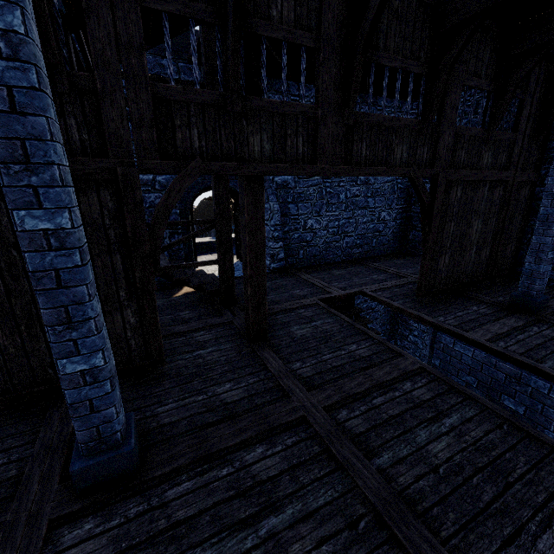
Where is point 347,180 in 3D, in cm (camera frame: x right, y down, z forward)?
(259, -355, 1018)

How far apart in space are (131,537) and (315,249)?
9.06 metres

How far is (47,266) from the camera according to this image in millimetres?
2111

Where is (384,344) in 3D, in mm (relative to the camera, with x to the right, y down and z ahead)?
(2011, 1252, 5168)

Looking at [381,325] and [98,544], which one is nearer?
[98,544]

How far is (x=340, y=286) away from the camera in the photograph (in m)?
8.27

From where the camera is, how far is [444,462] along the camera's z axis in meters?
2.97

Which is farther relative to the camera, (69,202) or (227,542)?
(227,542)

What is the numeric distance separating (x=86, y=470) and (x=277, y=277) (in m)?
7.10

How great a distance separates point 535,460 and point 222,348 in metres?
4.42

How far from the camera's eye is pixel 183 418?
3578mm

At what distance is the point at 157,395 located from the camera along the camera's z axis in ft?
13.1

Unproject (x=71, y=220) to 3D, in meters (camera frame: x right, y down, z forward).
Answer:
(-1.58, -0.43, 2.12)

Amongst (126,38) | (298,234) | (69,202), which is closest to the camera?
(69,202)

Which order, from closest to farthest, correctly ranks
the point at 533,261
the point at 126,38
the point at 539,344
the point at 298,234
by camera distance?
the point at 126,38, the point at 539,344, the point at 533,261, the point at 298,234

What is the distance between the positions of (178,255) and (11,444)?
17.8 ft

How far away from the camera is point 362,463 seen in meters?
2.92

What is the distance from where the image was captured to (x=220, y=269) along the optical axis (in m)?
6.54

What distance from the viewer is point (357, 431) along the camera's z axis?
11.0 ft

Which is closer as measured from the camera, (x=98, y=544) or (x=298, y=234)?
(x=98, y=544)

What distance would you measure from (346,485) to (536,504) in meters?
1.72

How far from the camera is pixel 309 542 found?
7.56ft

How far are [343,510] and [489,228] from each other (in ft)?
26.3
